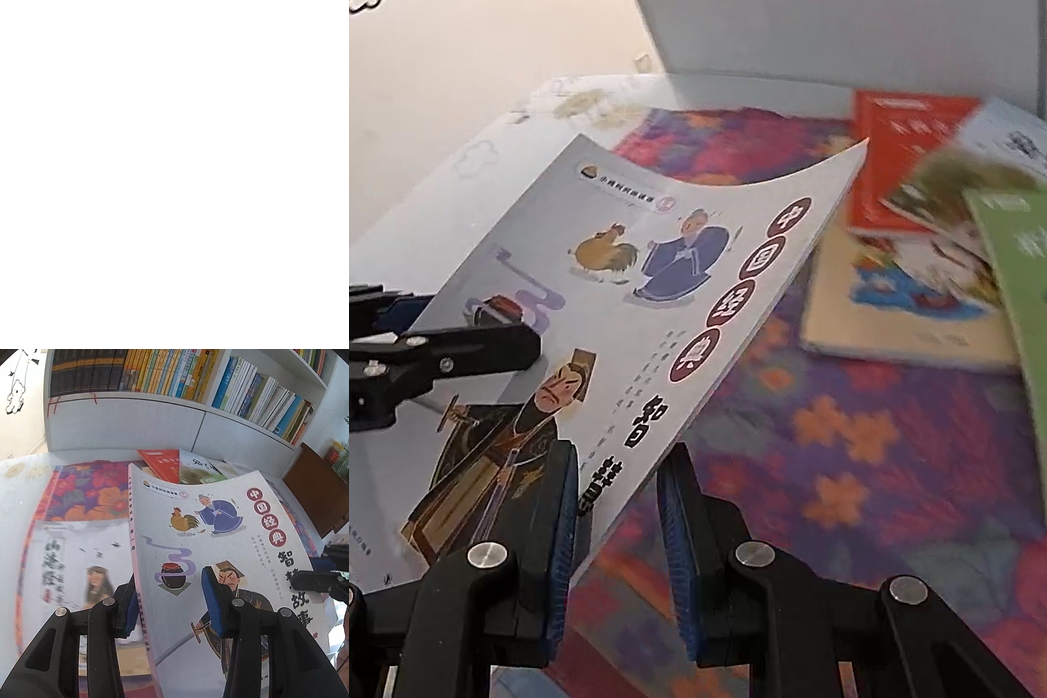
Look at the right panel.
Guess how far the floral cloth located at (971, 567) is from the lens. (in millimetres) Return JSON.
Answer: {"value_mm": 201}
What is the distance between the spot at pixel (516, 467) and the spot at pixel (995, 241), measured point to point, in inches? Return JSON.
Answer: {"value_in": 11.9}
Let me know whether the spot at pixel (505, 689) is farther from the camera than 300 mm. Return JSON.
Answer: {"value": false}
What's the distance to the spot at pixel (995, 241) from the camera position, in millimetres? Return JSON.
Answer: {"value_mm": 279}
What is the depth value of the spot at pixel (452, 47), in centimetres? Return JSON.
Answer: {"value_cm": 129.6}
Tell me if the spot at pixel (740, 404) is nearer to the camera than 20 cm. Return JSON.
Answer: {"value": false}
